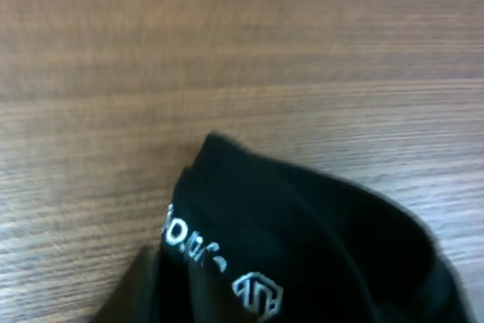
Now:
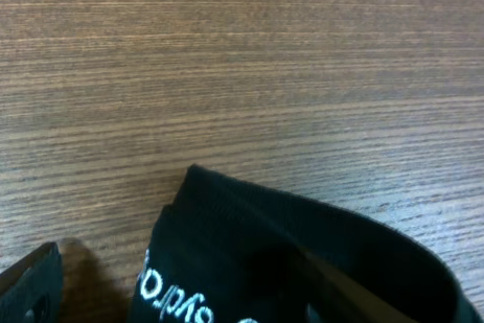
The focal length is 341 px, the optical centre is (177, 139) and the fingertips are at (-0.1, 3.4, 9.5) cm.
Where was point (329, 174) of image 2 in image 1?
[332, 146]
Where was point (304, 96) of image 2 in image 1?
[313, 74]
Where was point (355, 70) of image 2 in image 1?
[363, 51]
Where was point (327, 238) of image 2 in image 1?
[327, 201]
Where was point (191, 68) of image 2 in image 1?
[207, 47]
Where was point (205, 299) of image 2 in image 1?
[219, 248]
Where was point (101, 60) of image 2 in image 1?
[126, 38]
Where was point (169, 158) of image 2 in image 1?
[186, 127]
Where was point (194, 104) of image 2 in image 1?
[210, 79]
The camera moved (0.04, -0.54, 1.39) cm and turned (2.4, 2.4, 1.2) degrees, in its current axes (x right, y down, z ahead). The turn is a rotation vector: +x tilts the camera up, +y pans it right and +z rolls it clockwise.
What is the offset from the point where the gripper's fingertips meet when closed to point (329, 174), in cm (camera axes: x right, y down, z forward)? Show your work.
Same point in image 1: (332, 146)
Lens distortion: small
Corrected for the turn = (332, 146) rotated by (-2.4, -2.4, -1.2) degrees = (316, 157)
Disparity in y = 157 - 174 = -17 px
Pixels from centre = 157 - 139 = 18 px
Depth = (focal length × move down - pixels from centre × move ahead) / disparity = (341 × (-0.54) - 18 × 1.39) / (-17) = (-184.14 - 25.02) / (-17) = -209.16 / (-17) = 12.3 cm
Right of the camera = (x - centre x) × depth / focal length = (329 - 177) × 12.3 / 341 = 5.5 cm
Down from the camera = (y - centre y) × depth / focal length = (174 - 139) × 12.3 / 341 = 1.3 cm
Offset = (right, down, depth) - fingertips = (5.5, 1.3, 12.3) - (-0.1, 3.4, 9.5) = (5.6, -2.1, 2.8) cm
Would closing now pinch that exact spot? no
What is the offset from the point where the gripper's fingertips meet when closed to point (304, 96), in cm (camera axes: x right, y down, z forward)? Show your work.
Same point in image 1: (313, 74)
Lens distortion: small, but there's too little parallax to triangulate reliably
Depth by eye ≈ 13.4 cm
Right of the camera = (x - centre x) × depth / focal length = (304 - 177) × 13.4 / 341 = 5.0 cm
Down from the camera = (y - centre y) × depth / focal length = (96 - 139) × 13.4 / 341 = -1.7 cm
Offset = (right, down, depth) - fingertips = (5.0, -1.7, 13.4) - (-0.1, 3.4, 9.5) = (5.1, -5.1, 3.9) cm
Would closing now pinch that exact spot? no
